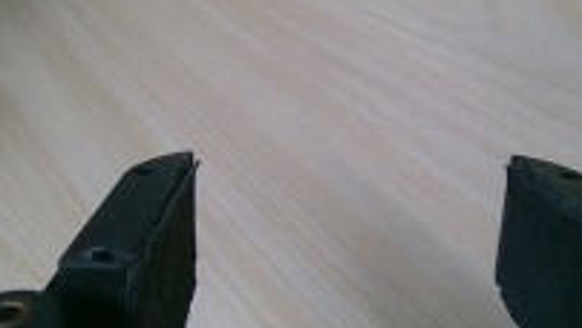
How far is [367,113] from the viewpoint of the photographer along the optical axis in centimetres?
18.8

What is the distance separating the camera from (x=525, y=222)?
0.094 meters

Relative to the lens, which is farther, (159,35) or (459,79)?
(159,35)

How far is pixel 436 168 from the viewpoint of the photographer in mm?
171

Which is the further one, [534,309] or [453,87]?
[453,87]

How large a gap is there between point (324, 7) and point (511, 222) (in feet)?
0.436

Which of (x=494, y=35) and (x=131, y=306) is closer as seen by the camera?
(x=131, y=306)

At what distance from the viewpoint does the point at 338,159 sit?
18.4 centimetres

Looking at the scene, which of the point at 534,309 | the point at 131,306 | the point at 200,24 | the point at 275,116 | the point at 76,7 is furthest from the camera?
the point at 76,7

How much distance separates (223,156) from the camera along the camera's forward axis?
200 millimetres

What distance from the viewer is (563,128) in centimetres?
16.4

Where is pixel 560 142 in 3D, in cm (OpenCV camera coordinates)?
(7.0, -0.6, 16.2)

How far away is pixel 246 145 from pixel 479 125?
0.234 feet

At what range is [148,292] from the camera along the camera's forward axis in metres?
0.075

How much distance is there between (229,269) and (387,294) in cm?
4.7

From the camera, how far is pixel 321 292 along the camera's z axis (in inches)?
6.56

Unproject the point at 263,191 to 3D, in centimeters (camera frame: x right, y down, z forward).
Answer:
(-0.8, 0.8, 18.8)

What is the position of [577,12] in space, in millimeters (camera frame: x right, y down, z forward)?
(82, -43, 178)

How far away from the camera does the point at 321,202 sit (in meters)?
0.179

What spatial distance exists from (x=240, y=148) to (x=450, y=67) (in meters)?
0.069

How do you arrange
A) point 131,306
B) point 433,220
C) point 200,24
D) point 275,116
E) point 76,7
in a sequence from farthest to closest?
1. point 76,7
2. point 200,24
3. point 275,116
4. point 433,220
5. point 131,306

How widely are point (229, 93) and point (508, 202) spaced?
12.7cm
